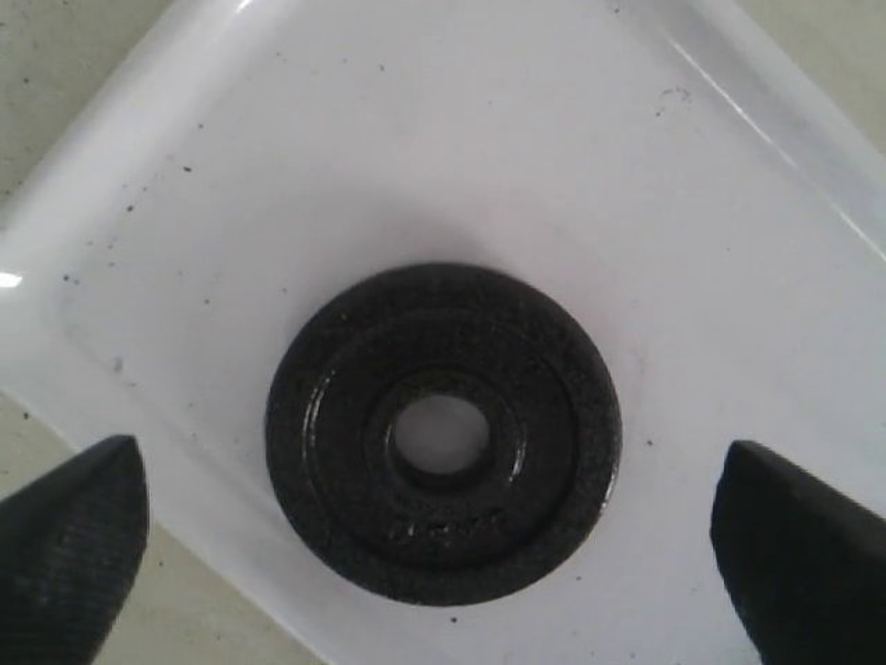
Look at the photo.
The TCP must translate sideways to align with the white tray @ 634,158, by 5.1 centimetres right.
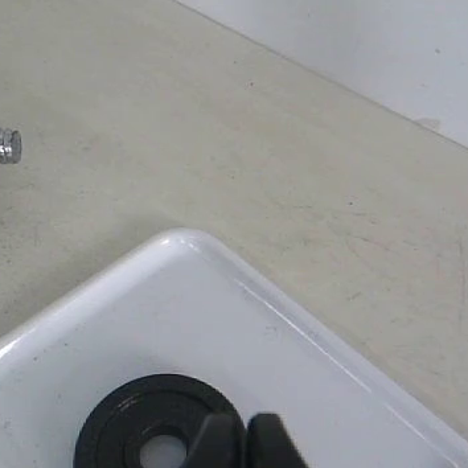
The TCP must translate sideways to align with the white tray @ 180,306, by 4.4 centimetres left.
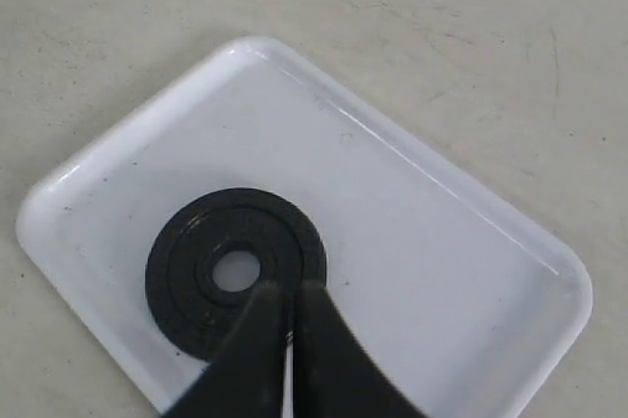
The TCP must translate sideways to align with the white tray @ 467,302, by 8.8 centimetres right.
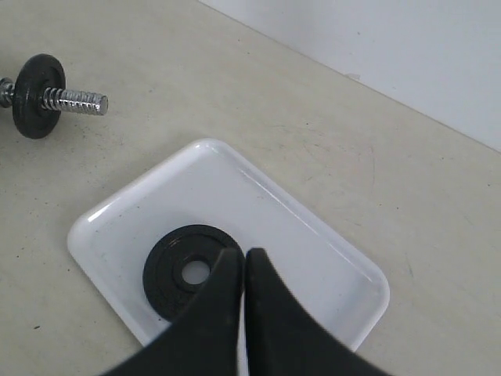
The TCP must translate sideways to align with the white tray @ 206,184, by 4.4 centimetres left.
